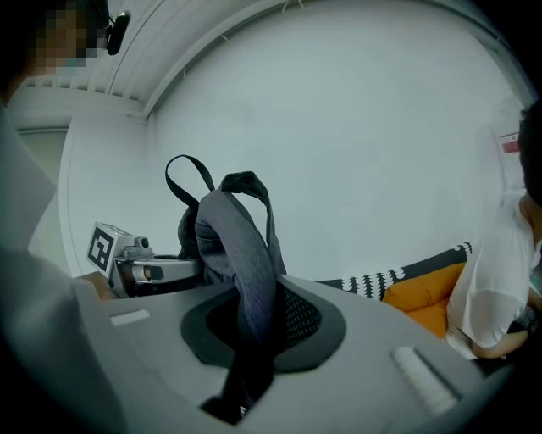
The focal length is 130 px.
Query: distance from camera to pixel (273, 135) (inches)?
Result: About 27.1 inches from the camera.
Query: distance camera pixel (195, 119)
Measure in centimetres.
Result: I'd say 92.2 centimetres.
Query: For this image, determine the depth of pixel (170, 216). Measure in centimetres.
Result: It's roughly 118.5 centimetres from the lens.
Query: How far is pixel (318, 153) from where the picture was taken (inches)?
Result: Roughly 24.0 inches from the viewpoint.
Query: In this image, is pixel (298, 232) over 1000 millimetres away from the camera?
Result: No.
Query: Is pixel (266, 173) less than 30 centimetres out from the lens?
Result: No.
